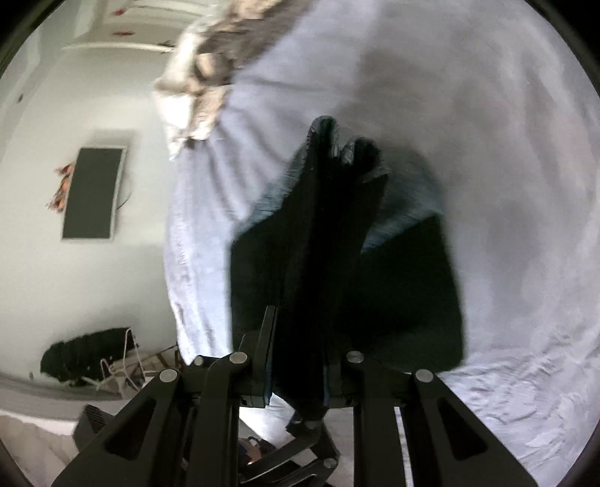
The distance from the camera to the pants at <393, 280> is 6 inches.
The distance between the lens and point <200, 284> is 23 inches.
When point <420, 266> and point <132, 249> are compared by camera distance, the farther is point <132, 249>.
